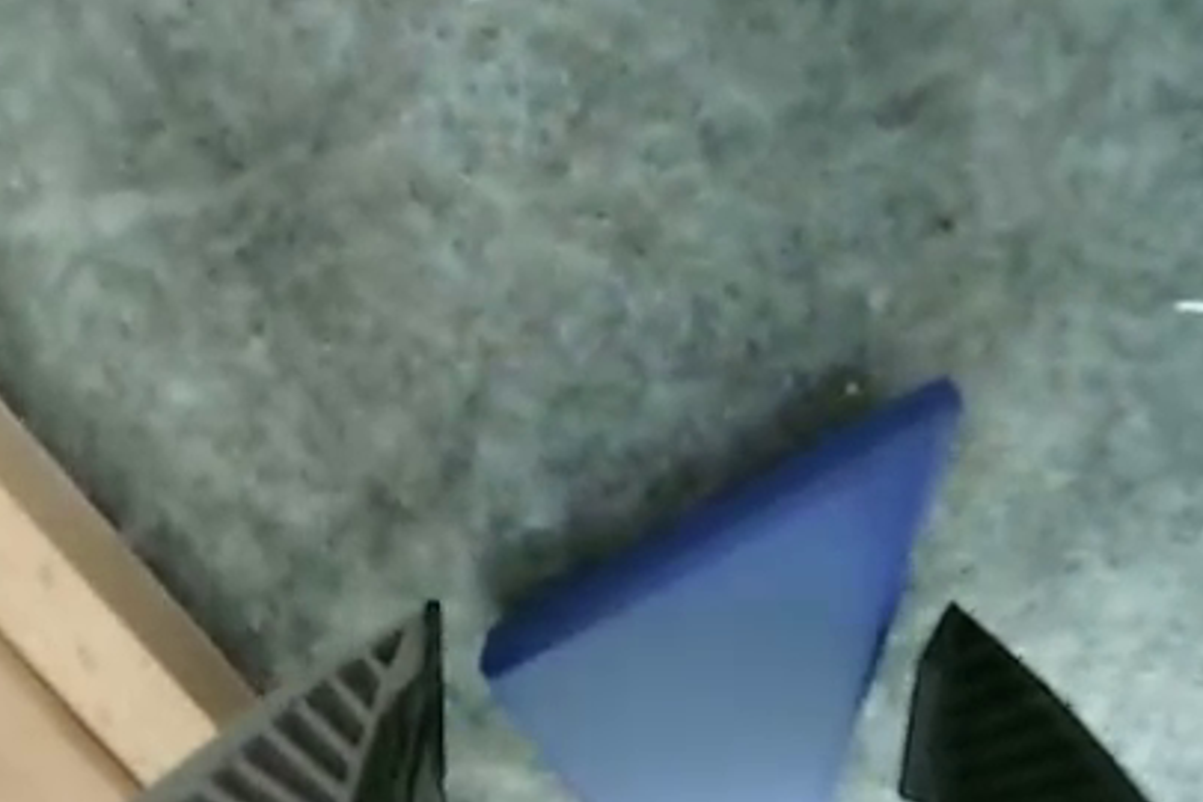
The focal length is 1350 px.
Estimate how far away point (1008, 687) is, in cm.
10.2
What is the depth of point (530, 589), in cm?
12.3
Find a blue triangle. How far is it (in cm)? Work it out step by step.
Pixel: (687, 681)
Endpoints: (544, 593), (863, 700)
Size in pixels = √((863 − 544)² + (700 − 593)²) = 336 px
Physical size ≈ 2.9 cm
Distance from the camera = focal length × physical size / size in pixels = 1350 × 2.9 / 336 = 11.7 cm
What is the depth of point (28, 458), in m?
0.113
